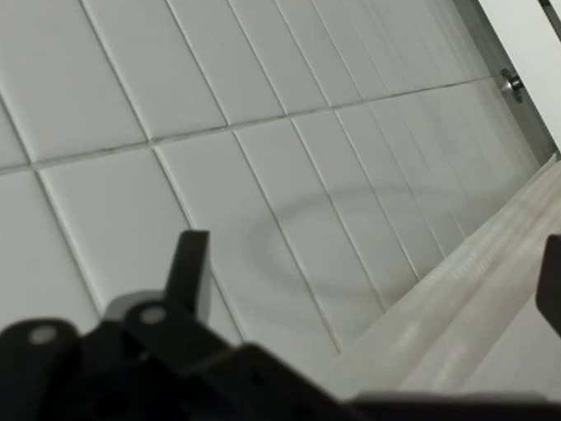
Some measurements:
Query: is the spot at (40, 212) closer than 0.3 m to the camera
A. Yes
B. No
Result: A. Yes
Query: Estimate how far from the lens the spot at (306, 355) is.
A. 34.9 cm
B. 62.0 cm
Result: A. 34.9 cm
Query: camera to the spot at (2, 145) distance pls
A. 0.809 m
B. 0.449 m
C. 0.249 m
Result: C. 0.249 m
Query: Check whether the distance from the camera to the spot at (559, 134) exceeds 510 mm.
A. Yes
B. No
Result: A. Yes
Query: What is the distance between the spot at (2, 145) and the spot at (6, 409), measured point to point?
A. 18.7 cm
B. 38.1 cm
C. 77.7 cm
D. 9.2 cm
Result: A. 18.7 cm
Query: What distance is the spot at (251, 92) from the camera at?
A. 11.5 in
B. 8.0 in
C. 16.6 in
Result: C. 16.6 in
